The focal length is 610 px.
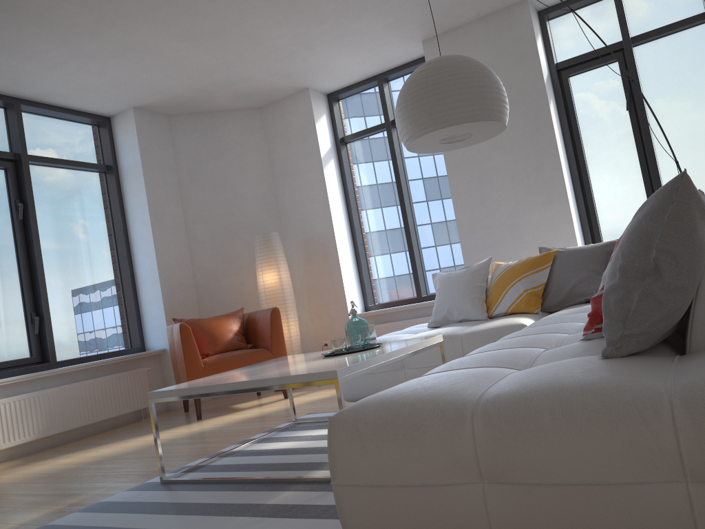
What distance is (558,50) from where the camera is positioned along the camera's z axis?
5.54 m

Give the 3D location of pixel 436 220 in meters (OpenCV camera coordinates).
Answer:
(0.85, -0.45, 6.18)

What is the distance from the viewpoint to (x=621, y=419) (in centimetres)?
123

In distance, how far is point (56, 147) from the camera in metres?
5.75

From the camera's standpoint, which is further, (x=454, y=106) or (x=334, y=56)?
(x=334, y=56)

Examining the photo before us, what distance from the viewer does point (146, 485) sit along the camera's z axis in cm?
289

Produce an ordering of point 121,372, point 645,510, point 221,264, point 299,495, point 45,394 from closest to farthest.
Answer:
point 645,510 → point 299,495 → point 45,394 → point 121,372 → point 221,264

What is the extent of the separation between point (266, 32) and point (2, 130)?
249cm

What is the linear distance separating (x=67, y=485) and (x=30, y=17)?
121 inches

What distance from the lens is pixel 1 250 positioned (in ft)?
16.8

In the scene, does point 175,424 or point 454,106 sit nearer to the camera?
point 454,106

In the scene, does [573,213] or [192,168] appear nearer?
[573,213]

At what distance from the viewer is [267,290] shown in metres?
5.98

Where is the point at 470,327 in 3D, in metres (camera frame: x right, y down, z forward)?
(0.74, 0.39, 3.80)

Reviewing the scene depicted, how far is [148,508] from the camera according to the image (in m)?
2.49

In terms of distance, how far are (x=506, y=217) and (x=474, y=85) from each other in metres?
2.53

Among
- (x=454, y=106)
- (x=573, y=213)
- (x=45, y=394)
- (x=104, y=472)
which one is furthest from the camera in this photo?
(x=573, y=213)

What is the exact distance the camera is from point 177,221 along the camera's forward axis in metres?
6.27

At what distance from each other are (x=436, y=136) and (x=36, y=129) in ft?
13.8

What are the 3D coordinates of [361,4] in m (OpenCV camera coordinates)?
(0.07, -2.04, 4.80)

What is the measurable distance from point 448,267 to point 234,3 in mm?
3141

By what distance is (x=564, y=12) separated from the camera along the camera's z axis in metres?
5.49

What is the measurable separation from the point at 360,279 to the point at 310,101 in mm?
1935
